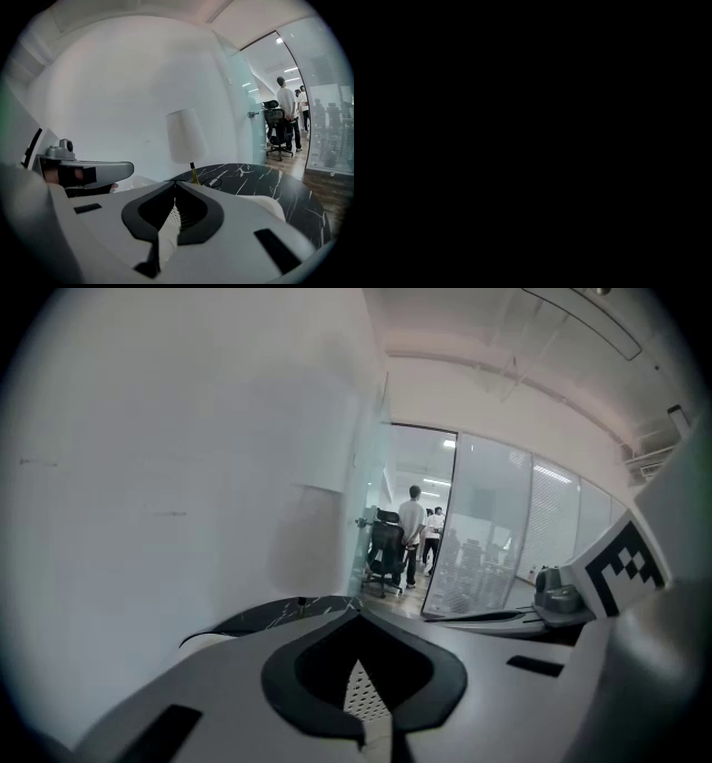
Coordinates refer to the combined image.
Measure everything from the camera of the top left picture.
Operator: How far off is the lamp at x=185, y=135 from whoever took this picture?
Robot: 25.6 centimeters
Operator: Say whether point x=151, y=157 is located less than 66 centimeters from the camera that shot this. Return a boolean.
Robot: true
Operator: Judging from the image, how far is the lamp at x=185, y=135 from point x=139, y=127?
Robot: 34.0 centimeters
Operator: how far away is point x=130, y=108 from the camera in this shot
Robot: 45.0 centimeters
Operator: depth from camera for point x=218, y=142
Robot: 70.5 centimeters
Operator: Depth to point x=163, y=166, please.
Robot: 53.2 centimeters
